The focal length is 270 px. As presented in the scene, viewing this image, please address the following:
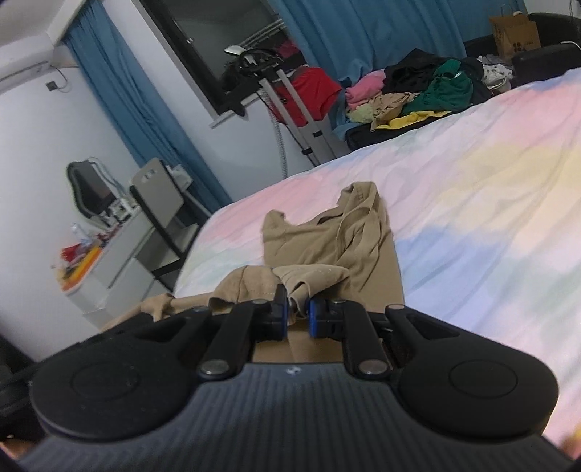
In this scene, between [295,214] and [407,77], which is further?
[407,77]

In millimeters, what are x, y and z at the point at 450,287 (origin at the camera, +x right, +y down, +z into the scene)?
(195, 77, 295)

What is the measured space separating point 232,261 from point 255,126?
4.496 feet

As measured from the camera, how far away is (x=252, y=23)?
139.2 centimetres

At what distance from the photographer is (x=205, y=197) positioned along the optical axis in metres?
2.027

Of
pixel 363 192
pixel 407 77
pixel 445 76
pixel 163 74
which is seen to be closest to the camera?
pixel 363 192

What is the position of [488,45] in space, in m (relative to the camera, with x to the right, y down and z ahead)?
(1.137, -1.066, 1.004)

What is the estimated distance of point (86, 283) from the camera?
3.161 ft

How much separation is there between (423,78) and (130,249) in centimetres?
171.1

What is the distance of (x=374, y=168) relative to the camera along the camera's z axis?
1.925 ft

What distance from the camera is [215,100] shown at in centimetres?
175.2

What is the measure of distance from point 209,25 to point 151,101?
687 mm

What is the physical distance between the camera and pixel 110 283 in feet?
3.544

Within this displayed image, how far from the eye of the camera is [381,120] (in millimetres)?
1134

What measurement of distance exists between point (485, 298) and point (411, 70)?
1224 millimetres

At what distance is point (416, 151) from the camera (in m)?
0.537

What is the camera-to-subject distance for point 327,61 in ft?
4.359

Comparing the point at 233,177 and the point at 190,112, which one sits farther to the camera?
the point at 233,177

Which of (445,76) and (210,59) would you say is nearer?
(445,76)

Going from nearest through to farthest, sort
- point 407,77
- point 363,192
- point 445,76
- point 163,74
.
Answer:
point 363,192 → point 445,76 → point 407,77 → point 163,74

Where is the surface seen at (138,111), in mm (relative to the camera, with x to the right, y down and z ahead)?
(-1169, -853, 1633)

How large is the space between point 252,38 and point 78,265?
169.0 centimetres

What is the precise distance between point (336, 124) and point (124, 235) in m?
1.318
